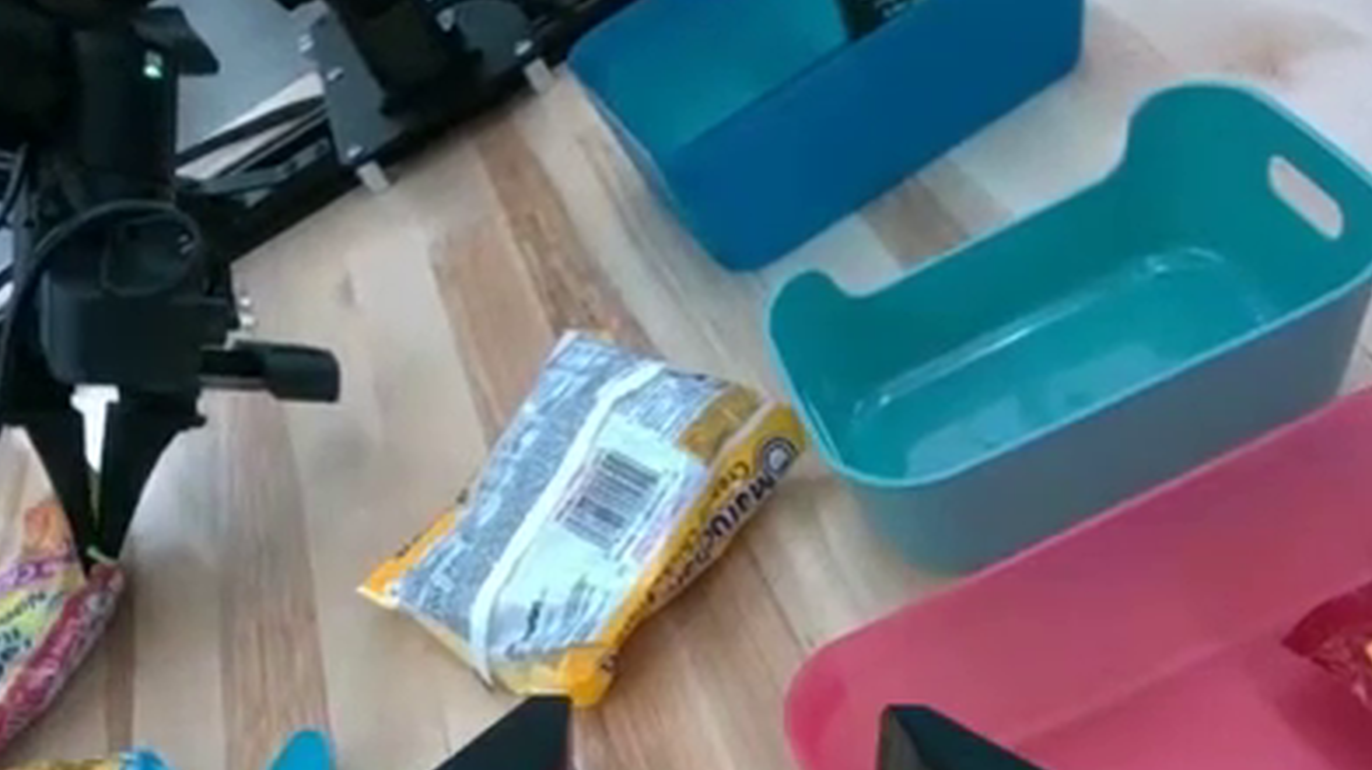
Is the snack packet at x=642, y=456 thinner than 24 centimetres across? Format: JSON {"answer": true}
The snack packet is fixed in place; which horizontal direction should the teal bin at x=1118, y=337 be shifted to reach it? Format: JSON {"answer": "left"}
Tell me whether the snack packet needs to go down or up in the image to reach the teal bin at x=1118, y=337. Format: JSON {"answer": "up"}
